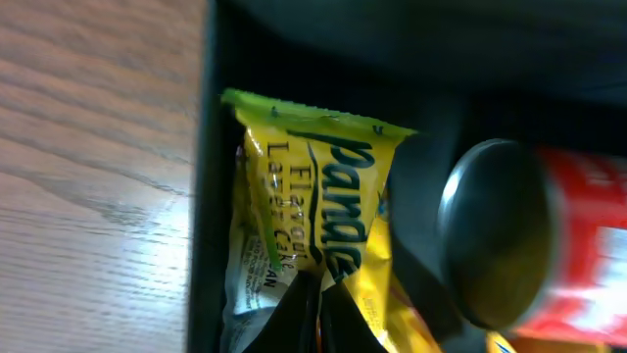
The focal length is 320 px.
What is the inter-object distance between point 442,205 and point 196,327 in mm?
131

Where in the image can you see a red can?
(578, 246)

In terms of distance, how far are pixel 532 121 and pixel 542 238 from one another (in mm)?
82

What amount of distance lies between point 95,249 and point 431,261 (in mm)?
158

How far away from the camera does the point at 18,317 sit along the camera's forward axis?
152mm

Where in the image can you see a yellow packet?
[313,197]

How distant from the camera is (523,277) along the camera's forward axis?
0.084 metres

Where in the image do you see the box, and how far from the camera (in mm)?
(201, 197), 145 mm

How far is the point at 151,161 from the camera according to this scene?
0.469ft

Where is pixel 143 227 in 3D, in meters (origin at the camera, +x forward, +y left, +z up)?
(0.148, 0.081, -0.024)

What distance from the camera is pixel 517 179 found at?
9.1cm

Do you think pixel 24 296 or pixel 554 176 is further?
pixel 24 296

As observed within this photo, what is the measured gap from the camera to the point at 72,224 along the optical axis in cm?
14.6

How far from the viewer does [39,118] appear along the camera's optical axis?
0.450 ft

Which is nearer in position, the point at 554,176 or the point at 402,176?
the point at 554,176

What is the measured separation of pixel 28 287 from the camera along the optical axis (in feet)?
0.491

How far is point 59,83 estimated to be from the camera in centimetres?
13.5

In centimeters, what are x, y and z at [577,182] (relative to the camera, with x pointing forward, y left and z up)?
(8.3, -6.9, -0.2)

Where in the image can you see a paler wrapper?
(246,288)
